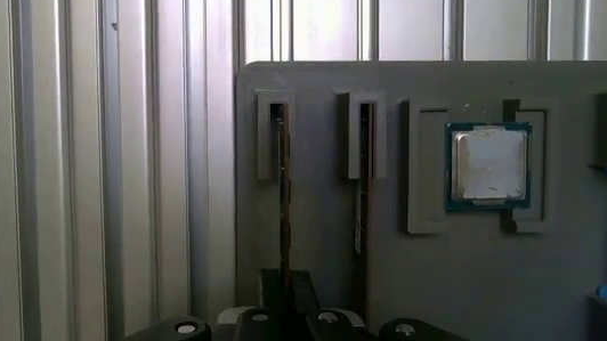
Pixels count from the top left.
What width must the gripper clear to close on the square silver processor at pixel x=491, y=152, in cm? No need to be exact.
3 cm
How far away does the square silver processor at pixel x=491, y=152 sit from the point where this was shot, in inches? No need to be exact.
7 in
